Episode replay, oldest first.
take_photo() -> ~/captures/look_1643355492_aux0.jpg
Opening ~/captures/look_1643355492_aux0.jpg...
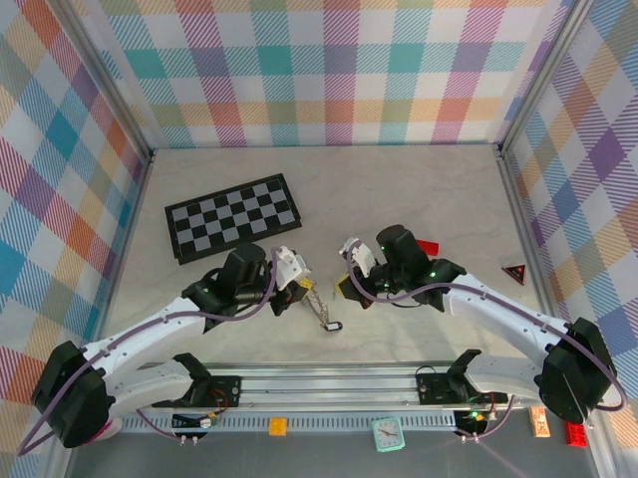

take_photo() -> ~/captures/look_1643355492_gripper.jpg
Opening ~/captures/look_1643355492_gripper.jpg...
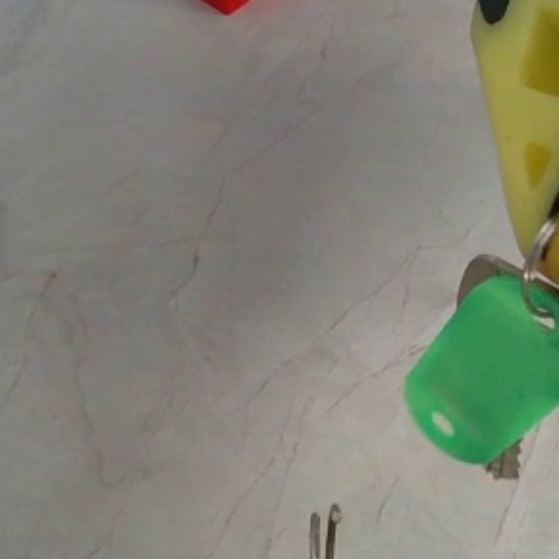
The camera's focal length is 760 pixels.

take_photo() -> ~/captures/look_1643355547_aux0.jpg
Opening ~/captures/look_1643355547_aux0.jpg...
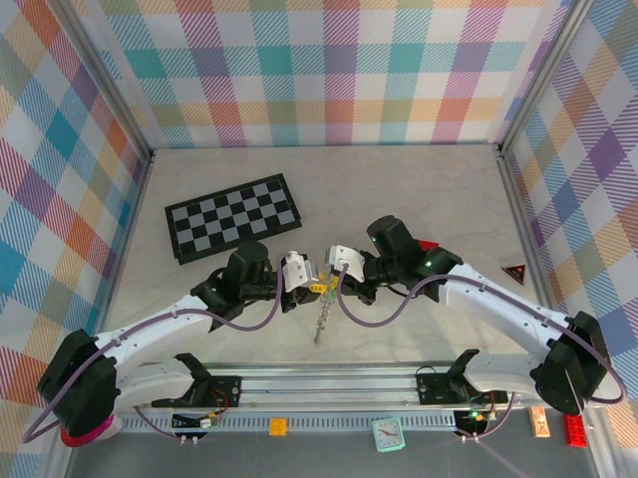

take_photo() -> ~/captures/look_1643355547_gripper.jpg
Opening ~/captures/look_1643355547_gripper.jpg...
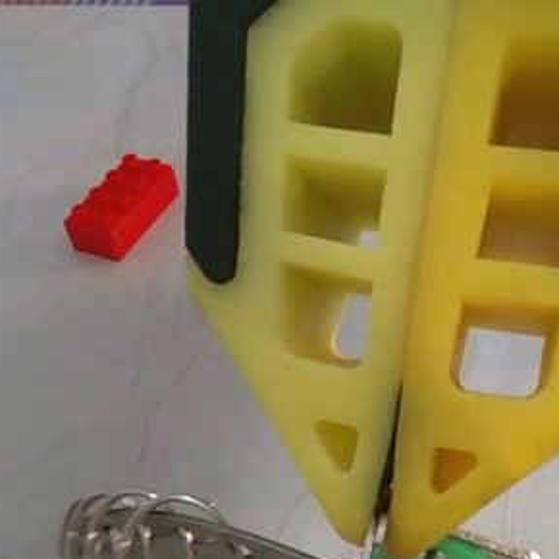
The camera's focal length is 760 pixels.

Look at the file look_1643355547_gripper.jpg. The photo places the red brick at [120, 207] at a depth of 40.2 centimeters.
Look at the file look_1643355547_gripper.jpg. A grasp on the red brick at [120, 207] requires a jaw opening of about 3.7 centimeters.
